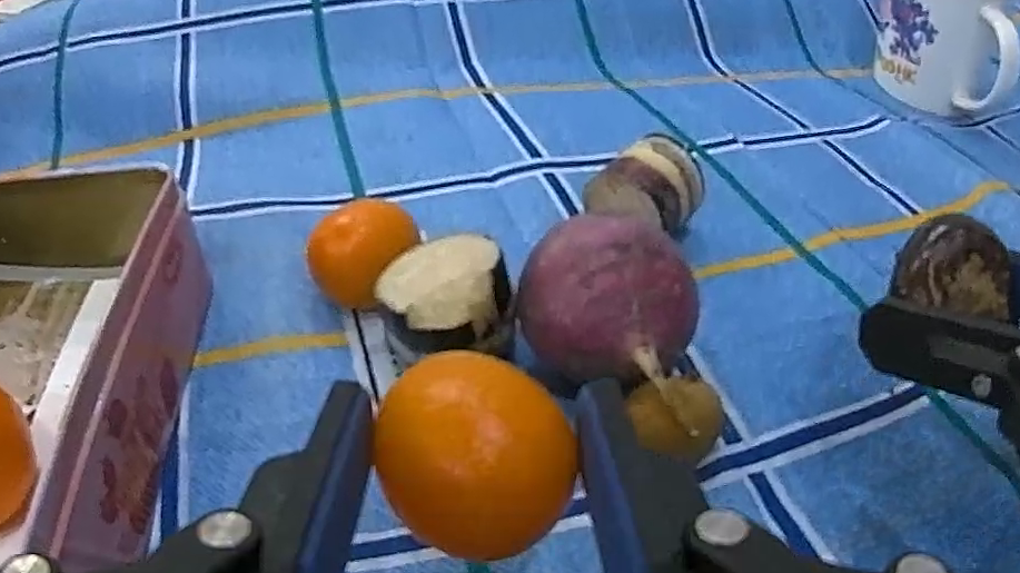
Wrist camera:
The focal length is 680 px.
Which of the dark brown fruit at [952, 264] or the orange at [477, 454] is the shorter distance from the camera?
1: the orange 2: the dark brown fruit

1: the orange

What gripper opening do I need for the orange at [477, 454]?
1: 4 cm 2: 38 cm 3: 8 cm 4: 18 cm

1: 4 cm

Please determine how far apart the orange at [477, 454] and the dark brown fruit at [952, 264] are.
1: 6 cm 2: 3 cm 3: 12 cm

3: 12 cm

